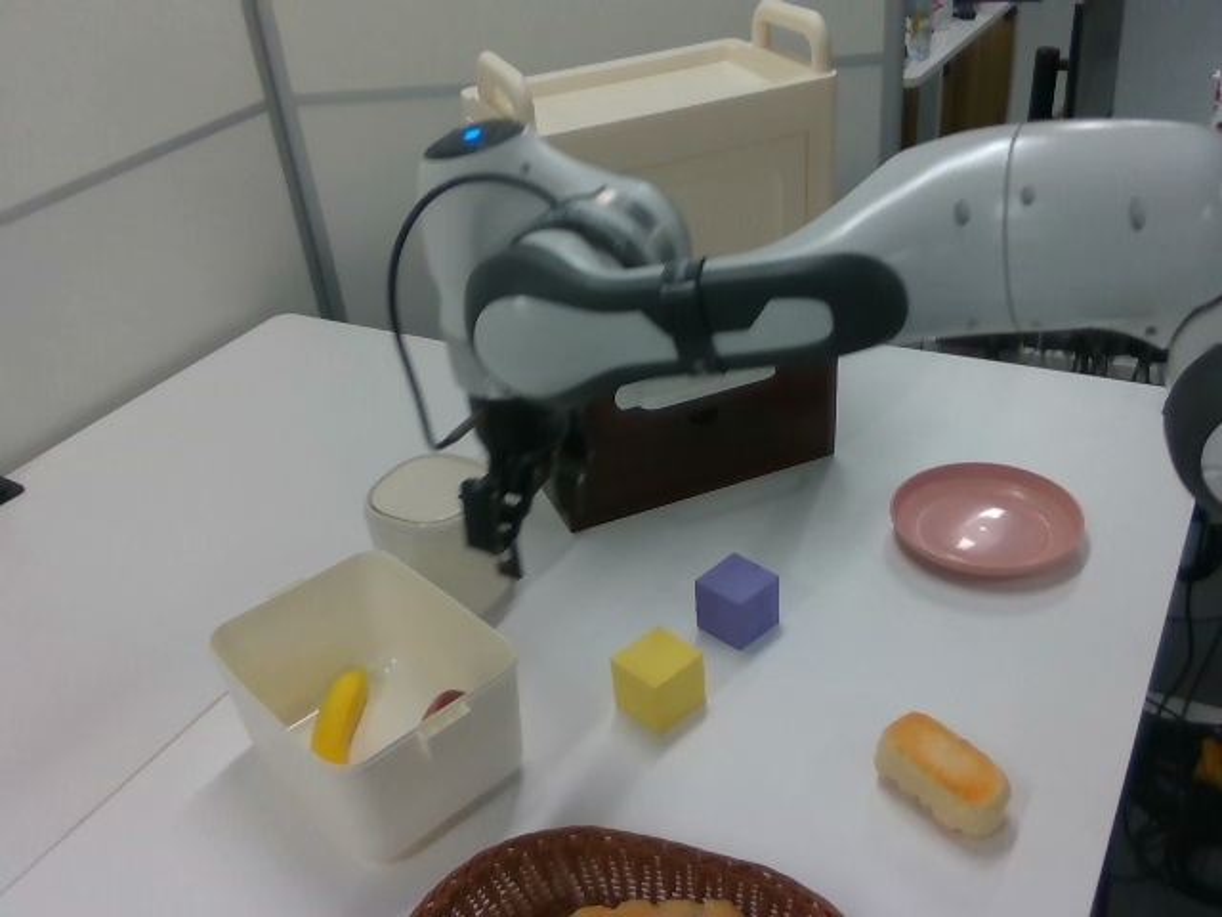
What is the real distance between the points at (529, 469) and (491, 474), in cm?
3.1
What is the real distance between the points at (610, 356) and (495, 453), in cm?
22.8
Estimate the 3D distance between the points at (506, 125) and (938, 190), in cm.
28.4
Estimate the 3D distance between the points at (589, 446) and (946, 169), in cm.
42.8
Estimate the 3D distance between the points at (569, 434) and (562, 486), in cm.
4.4
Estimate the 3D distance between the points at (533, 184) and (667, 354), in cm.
16.3
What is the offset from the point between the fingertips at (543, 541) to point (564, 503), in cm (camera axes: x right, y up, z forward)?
1.6, 3.0, 2.7
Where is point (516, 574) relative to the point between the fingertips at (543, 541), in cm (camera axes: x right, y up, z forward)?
-1.9, -2.3, -4.0
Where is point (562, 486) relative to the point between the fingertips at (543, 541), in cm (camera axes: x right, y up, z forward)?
1.5, 4.5, 1.5
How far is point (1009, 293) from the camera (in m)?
0.599
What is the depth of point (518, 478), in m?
0.876
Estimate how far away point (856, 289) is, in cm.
59.6
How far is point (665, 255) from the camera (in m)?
0.725
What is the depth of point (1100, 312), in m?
0.595
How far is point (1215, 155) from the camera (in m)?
0.555
